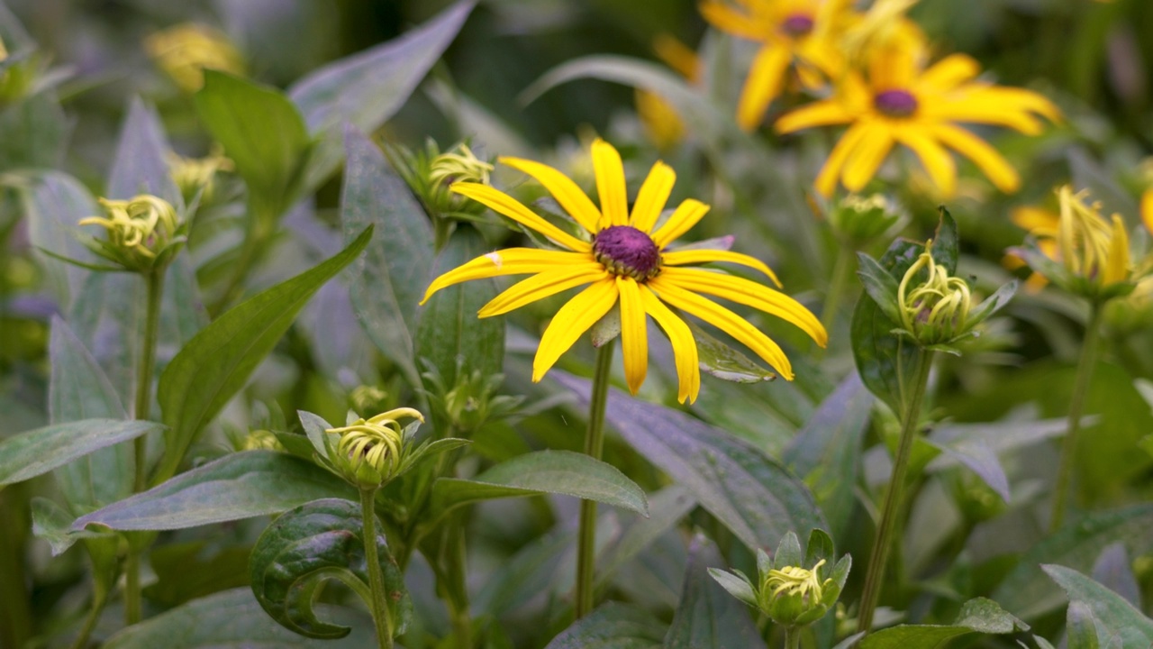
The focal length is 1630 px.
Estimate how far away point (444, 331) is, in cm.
30.0
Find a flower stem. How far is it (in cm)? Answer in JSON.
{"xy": [142, 442], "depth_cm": 30.1}
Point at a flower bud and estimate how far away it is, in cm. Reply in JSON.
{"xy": [137, 233], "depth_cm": 29.0}
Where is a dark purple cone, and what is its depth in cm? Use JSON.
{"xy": [627, 251], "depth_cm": 28.8}
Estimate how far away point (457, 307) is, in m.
0.302
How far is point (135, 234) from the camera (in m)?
0.292
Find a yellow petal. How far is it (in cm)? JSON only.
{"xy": [506, 265], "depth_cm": 27.8}
